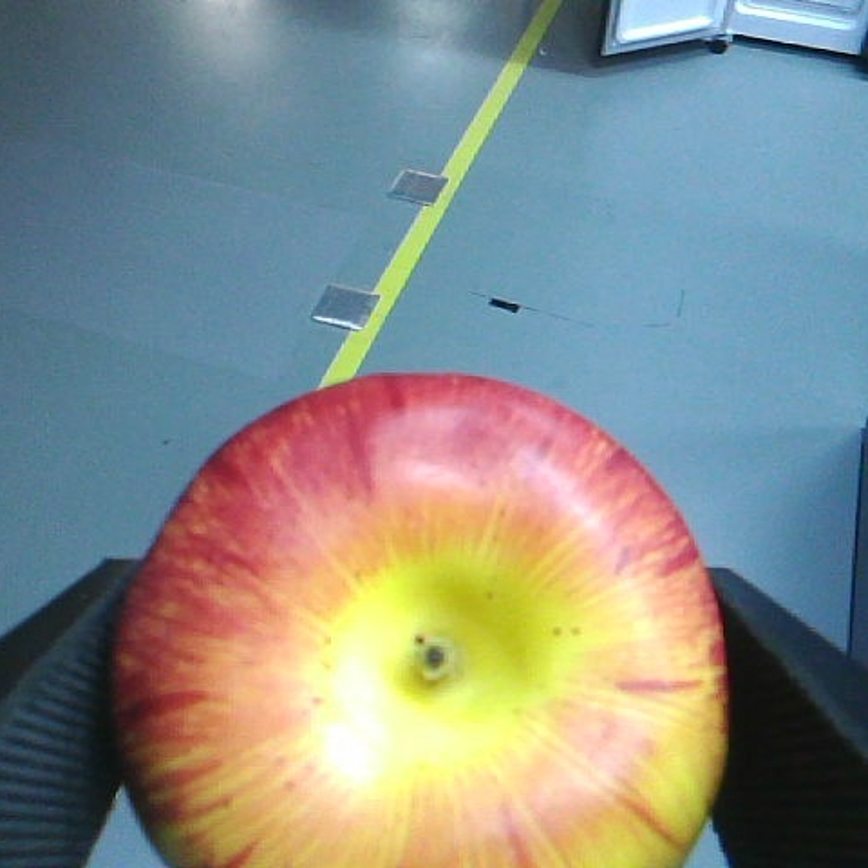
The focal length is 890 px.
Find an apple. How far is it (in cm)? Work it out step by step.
Position in the image: (418, 632)
Opposite edges: (120, 621), (718, 621)
Size in pixels = 718 - 120 = 598 px
Physical size ~ 7.3 cm
Distance = focal length * physical size / size in pixels = 890 * 7.3 / 598 = 10.9 cm
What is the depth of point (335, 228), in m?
2.03
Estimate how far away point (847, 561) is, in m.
1.47
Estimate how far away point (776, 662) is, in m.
0.10
